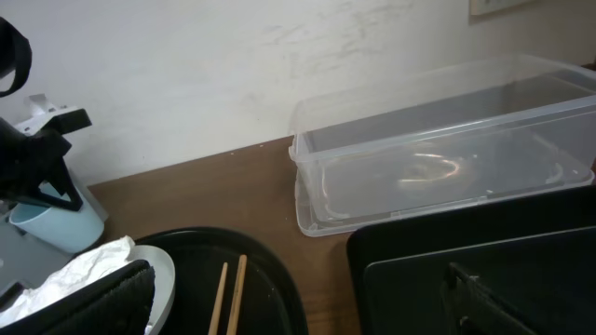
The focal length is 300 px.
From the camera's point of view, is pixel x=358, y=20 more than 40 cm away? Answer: yes
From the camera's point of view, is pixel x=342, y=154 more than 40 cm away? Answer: no
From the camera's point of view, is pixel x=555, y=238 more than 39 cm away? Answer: no
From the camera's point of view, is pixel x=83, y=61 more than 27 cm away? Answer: yes
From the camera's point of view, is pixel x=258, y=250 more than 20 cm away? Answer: yes
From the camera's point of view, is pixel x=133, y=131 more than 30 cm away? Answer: yes
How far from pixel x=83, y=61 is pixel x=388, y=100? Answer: The 3D distance between pixel x=388, y=100 and pixel x=83, y=61 comes to 54.4 cm.
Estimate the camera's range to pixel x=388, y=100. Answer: The camera is separated from pixel x=388, y=100 by 45.5 cm.
